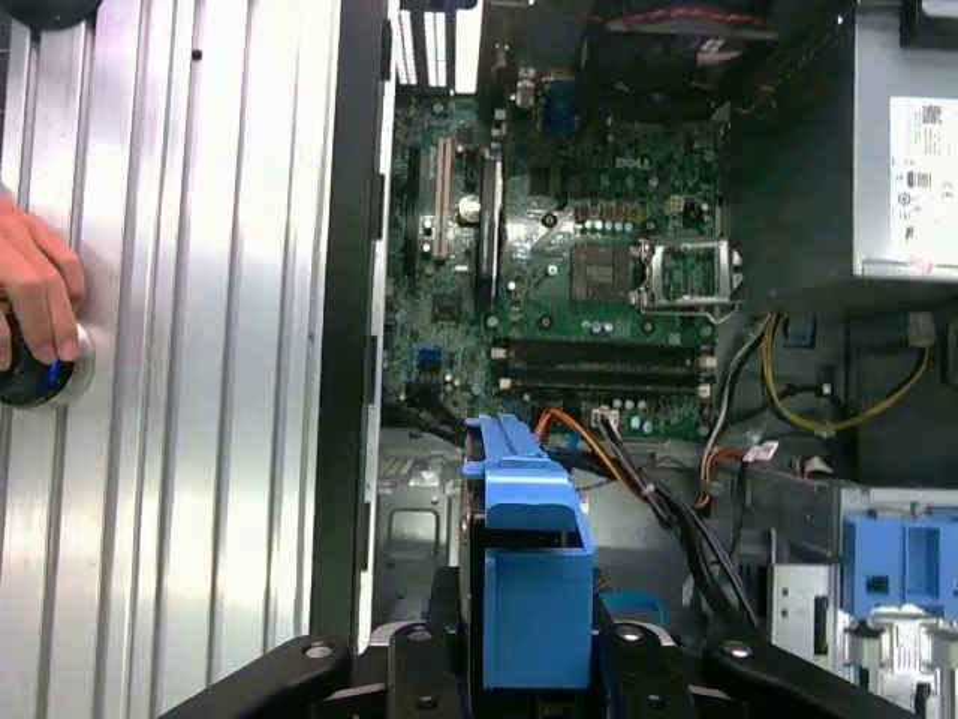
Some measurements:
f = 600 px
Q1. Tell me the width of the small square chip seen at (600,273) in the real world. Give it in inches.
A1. 1.8 in

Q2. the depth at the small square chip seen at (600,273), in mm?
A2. 432 mm

